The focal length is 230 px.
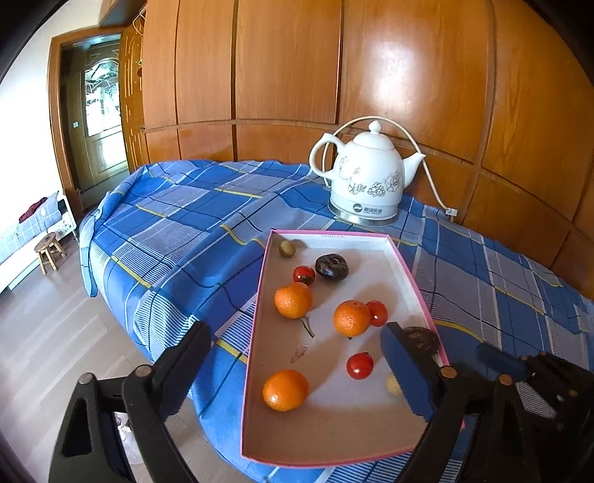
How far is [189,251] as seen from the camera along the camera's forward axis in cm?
31.8

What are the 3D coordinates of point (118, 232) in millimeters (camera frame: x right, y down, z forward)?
(-393, -59, 395)

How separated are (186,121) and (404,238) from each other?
3.147 ft

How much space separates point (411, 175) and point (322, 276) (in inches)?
11.31

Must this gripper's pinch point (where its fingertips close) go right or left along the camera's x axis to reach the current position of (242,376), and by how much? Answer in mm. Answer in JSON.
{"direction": "left", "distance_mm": 51}

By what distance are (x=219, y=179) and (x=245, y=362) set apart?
0.554 meters

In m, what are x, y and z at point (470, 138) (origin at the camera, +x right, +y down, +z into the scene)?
(0.420, -0.288, 0.367)

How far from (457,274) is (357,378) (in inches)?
10.70

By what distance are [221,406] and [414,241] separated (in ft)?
1.282

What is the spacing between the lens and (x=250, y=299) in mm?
274

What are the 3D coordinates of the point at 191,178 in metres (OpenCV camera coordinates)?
(-0.323, -0.252, 0.630)

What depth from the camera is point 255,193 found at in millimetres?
526

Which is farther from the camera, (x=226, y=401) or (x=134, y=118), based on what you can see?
(x=134, y=118)

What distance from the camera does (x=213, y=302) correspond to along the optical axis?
239mm

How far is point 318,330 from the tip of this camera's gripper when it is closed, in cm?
11.9

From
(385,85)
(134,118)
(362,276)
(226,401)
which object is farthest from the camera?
(134,118)

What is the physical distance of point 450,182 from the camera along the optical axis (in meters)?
0.458

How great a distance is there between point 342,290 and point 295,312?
8.3 cm

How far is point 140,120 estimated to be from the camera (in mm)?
1495

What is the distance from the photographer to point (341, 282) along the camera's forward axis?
0.298 metres

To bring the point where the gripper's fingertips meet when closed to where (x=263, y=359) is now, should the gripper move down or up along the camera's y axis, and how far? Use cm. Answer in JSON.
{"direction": "down", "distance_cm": 6.4}

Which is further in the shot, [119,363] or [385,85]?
[119,363]

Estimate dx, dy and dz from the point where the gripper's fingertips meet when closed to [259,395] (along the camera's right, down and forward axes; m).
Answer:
(-0.031, 0.087, 0.045)

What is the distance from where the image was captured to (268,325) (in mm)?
241

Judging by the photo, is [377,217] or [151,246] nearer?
[151,246]

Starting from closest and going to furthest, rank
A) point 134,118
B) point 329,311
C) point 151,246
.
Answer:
point 329,311 < point 151,246 < point 134,118

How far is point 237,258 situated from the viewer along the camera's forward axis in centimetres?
30.6
